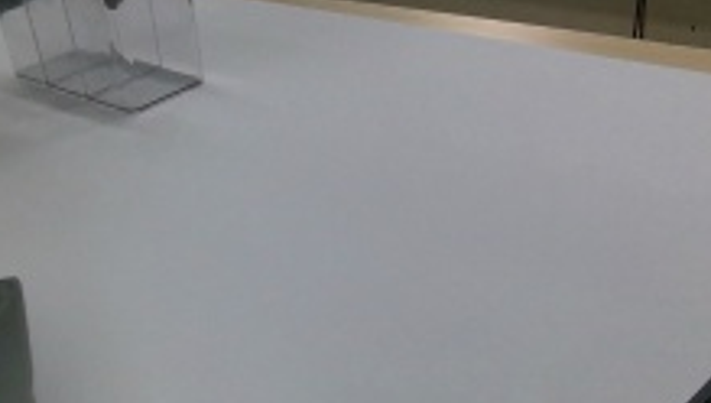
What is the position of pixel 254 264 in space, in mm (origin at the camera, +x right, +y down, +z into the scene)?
(-39, 24, 268)

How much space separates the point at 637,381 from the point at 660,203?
10.8cm

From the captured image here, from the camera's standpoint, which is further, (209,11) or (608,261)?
(209,11)

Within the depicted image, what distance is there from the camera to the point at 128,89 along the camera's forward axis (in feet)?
1.29

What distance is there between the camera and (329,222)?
29.2 centimetres

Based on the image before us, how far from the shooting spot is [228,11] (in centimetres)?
55.7

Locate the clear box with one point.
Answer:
(92, 4)

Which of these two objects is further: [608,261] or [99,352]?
[608,261]

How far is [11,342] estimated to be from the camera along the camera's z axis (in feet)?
0.25

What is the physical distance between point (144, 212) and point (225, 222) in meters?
0.04

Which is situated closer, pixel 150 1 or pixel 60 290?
pixel 60 290

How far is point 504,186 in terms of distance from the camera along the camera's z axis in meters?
0.31

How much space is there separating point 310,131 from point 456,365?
0.590 ft

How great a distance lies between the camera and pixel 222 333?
0.23m

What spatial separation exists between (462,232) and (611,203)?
65 mm

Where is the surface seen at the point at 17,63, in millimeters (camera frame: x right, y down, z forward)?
(-218, -89, 447)

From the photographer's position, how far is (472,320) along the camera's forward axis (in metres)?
0.24

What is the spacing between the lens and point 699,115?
36.3cm
